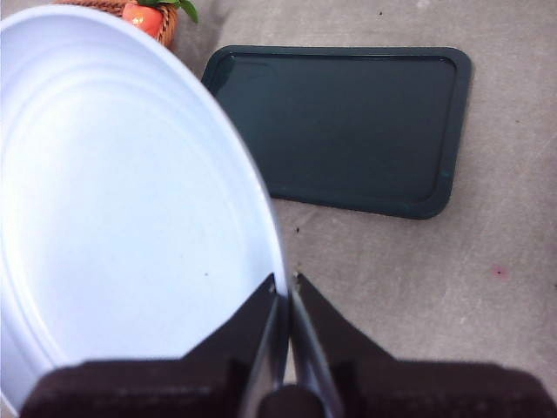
1. Estimate depth: the black tray @ (348, 122).
A) 36.6 cm B) 18.1 cm
A
2. What's the depth to the surface at (80, 239)?
A) 37.5 cm B) 152.3 cm C) 75.6 cm D) 18.6 cm
D
3. What's the depth of the surface at (7, 58) in this frame?
A) 9.3 cm B) 26.9 cm C) 15.8 cm
C
4. How far into the scene is the surface at (373, 53), counting from the camera?
A) 19.7 cm B) 38.1 cm C) 142.9 cm D) 73.8 cm
B
5. What's the spatial distance between the surface at (520, 140) and the black tray @ (348, 122)?
A) 14.1 cm B) 6.7 cm
A
6. Is the surface at (332, 383) set back farther from the camera than the surface at (134, 137)?
A) Yes B) No
B
